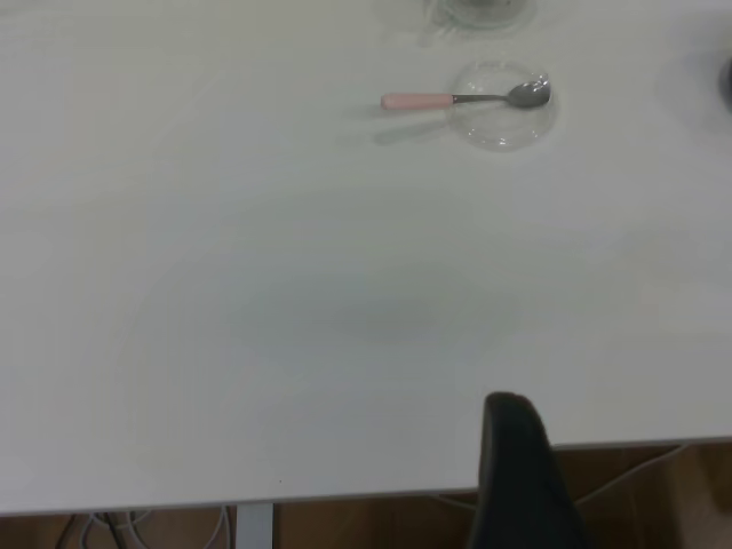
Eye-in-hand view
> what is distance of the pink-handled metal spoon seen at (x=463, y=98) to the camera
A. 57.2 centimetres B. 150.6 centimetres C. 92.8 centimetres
A. 57.2 centimetres
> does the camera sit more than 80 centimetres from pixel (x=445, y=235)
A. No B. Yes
A. No
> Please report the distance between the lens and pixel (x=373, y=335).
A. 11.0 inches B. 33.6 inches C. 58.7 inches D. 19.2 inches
D. 19.2 inches
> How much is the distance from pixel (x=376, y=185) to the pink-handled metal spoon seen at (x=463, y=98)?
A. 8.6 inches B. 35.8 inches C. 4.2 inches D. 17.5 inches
C. 4.2 inches
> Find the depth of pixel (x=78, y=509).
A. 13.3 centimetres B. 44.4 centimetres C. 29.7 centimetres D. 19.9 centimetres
B. 44.4 centimetres
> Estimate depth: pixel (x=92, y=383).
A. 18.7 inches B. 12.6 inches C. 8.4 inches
A. 18.7 inches
